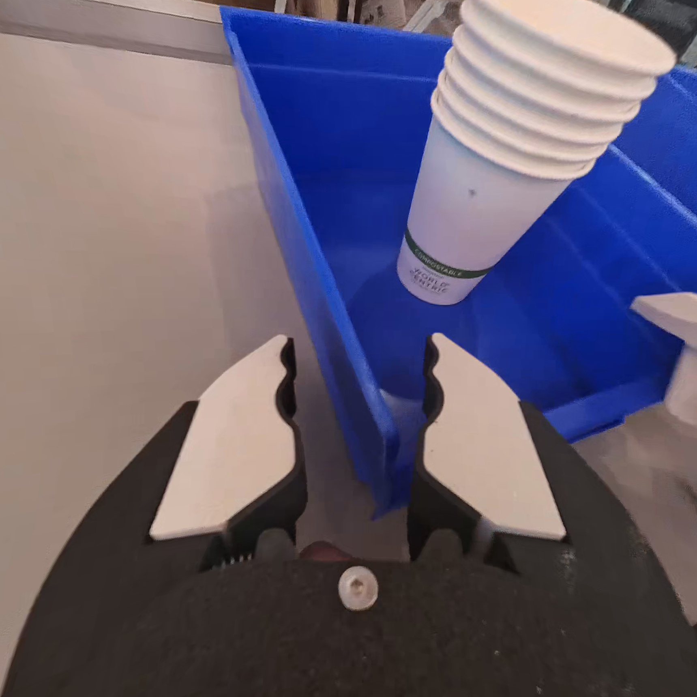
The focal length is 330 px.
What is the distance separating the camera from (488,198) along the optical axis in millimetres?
164

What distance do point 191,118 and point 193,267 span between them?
7.58 inches

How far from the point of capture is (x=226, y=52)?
41.2cm

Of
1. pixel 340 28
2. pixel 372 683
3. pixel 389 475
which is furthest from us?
pixel 340 28

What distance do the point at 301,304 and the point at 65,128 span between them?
0.883 feet

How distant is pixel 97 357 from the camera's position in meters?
0.188

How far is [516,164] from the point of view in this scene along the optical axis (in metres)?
0.145

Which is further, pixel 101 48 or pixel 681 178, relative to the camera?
pixel 101 48

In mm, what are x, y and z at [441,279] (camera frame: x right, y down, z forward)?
(64, -46, 221)

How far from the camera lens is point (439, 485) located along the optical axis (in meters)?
0.066

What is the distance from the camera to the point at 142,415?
175 mm

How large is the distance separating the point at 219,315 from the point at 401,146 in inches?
8.86

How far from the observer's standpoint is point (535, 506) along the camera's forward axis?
0.061 metres

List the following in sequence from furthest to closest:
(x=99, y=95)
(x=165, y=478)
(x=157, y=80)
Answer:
(x=157, y=80)
(x=99, y=95)
(x=165, y=478)

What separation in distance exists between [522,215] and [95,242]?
0.267 metres

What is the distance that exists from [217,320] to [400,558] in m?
0.173

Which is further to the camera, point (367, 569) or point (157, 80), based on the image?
point (157, 80)

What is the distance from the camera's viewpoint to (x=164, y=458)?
7.5cm

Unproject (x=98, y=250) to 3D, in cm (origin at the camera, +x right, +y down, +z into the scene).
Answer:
(-16.4, -6.3, 22.7)

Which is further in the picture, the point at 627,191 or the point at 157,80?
the point at 157,80

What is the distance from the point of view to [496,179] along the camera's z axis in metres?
0.156

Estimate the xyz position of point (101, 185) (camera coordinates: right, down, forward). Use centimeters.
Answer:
(-18.4, -12.0, 26.0)

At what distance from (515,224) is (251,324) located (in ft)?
0.548
